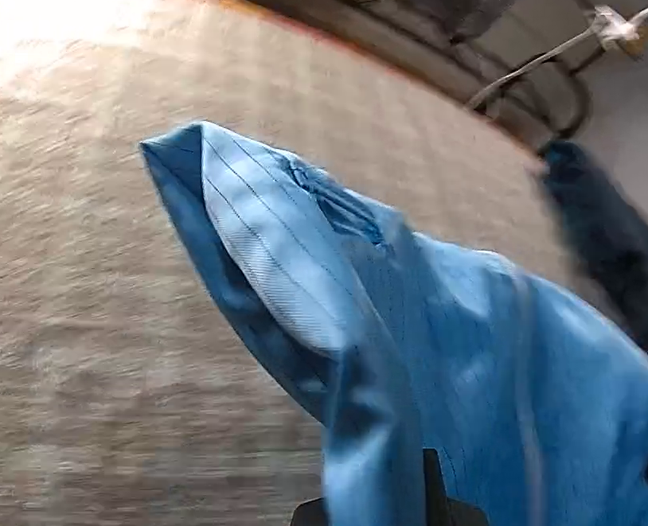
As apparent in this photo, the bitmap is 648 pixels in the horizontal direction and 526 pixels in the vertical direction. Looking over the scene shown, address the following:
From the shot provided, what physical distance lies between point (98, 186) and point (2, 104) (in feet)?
0.310

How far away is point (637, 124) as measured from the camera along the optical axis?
4.193 feet

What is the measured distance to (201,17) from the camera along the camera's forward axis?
376 mm

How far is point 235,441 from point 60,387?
0.072 metres

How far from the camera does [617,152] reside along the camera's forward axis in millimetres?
1331

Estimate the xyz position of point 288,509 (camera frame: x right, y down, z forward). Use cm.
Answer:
(-1.6, 9.7, 17.7)

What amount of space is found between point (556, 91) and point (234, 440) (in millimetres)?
1460

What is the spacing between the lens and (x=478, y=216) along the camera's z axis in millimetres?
423

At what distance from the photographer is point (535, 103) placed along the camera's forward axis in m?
1.229

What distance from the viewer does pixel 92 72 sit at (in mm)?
281

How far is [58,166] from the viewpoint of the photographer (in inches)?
8.93

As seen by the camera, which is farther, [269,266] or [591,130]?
[591,130]

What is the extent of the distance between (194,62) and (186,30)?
46 millimetres

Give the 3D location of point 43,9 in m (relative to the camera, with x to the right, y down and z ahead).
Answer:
(-0.217, -0.202, 0.294)

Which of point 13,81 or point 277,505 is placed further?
point 13,81

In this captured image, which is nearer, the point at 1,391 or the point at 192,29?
the point at 1,391

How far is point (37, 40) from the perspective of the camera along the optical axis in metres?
0.274

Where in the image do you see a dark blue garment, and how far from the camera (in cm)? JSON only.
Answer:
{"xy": [623, 249], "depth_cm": 45.2}

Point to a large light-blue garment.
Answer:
(464, 362)
